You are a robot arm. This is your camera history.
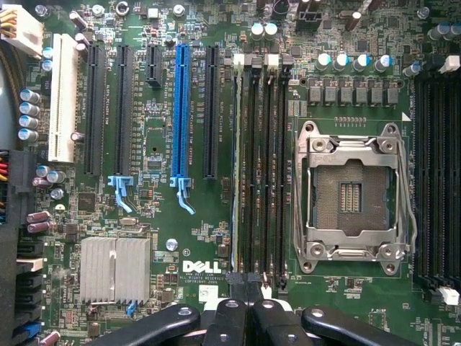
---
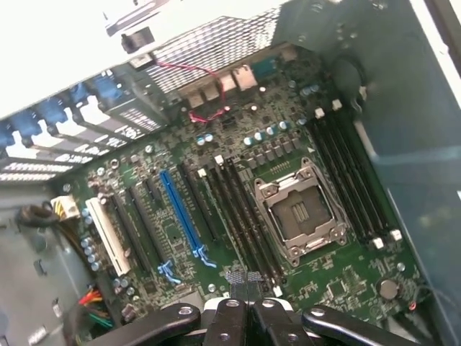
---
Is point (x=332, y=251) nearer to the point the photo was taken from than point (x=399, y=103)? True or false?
False

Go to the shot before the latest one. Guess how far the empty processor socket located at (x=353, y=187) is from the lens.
Relative to the camera, the empty processor socket located at (x=353, y=187) sits at a depth of 0.192 metres.

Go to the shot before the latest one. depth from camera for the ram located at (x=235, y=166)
The ram located at (x=235, y=166) is at a depth of 0.192 metres.

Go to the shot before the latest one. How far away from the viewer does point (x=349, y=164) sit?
By my estimate, point (x=349, y=164) is 0.192 metres from the camera.

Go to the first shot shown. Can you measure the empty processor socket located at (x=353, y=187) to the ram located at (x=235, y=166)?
Going straight from the empty processor socket located at (x=353, y=187) to the ram located at (x=235, y=166) covers 0.081 metres.

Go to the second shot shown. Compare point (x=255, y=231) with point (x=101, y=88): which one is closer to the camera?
Of point (x=255, y=231) and point (x=101, y=88), the lower depth value goes to point (x=101, y=88).

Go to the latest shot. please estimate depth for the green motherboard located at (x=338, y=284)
The distance between the lens and the green motherboard located at (x=338, y=284) is 0.307 metres.

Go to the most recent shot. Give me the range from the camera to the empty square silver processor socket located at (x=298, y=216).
In camera coordinates, the empty square silver processor socket located at (x=298, y=216) has a depth of 0.307 metres.

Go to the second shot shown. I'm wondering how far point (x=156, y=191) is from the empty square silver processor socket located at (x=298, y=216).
Straight-line distance, the empty square silver processor socket located at (x=298, y=216) to point (x=156, y=191): 0.157 metres.

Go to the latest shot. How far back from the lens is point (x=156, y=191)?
Measured from the camera, point (x=156, y=191) is 0.307 metres away.

